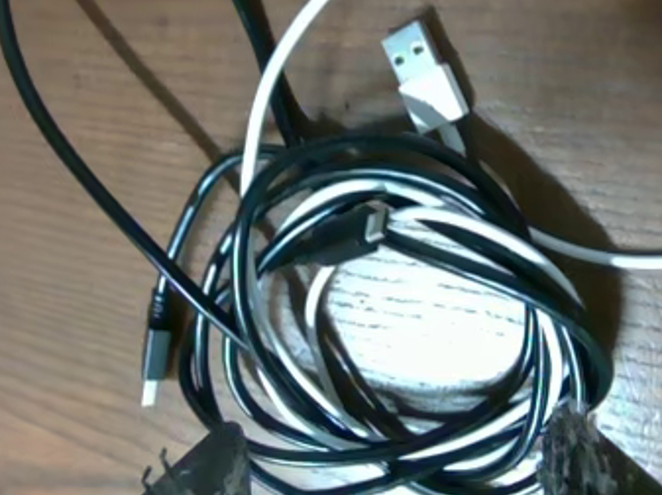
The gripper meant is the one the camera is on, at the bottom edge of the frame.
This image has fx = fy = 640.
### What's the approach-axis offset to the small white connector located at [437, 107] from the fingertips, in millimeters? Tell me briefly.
88 millimeters in the pointing direction.

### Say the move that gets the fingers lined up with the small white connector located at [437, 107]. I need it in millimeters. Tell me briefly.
Move 13 millimeters right and 38 millimeters up.

